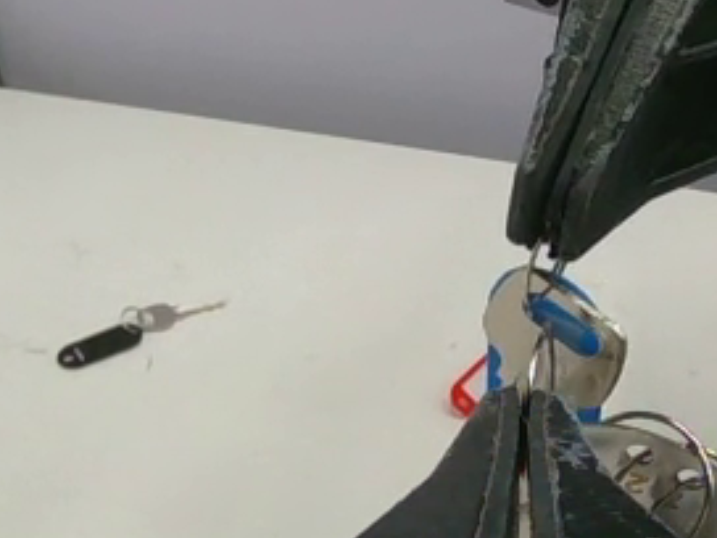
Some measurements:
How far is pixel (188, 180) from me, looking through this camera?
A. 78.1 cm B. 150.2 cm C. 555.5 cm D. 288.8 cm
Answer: A
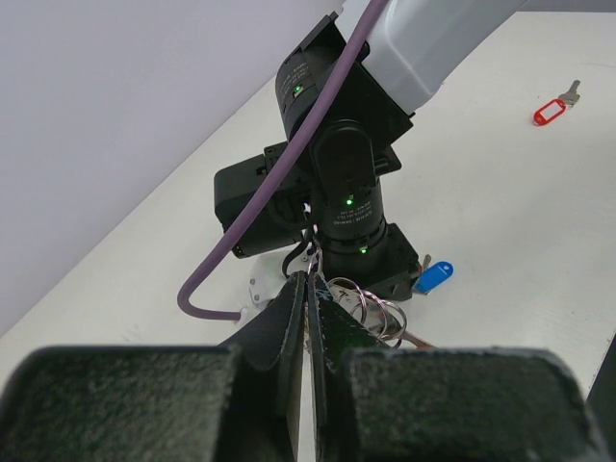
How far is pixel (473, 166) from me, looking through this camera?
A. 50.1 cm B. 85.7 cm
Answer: A
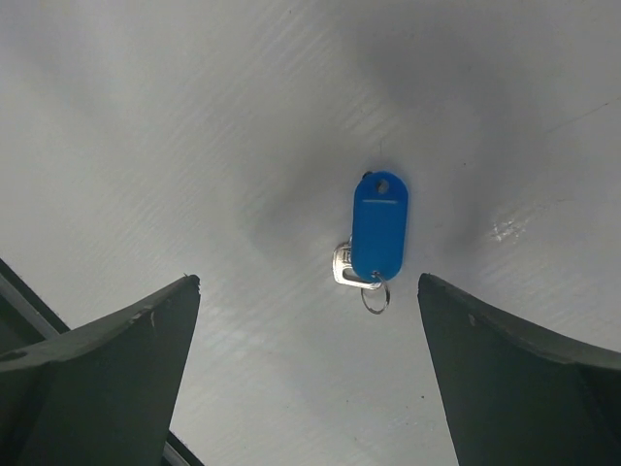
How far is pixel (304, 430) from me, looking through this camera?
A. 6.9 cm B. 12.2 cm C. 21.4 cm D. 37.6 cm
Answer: C
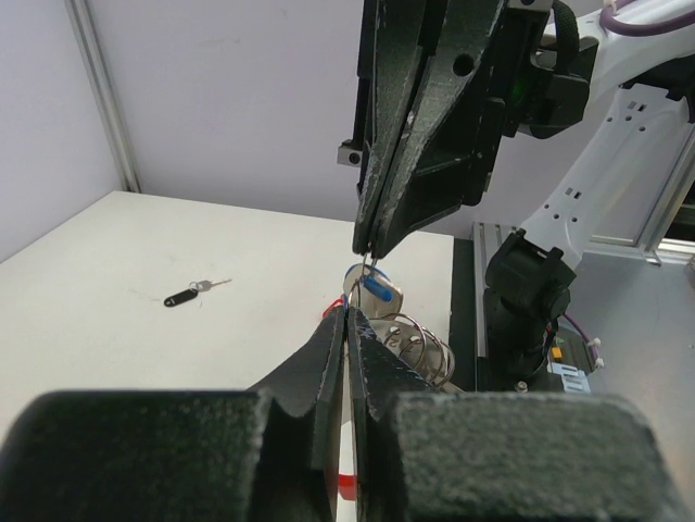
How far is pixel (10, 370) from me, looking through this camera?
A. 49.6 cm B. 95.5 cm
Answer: A
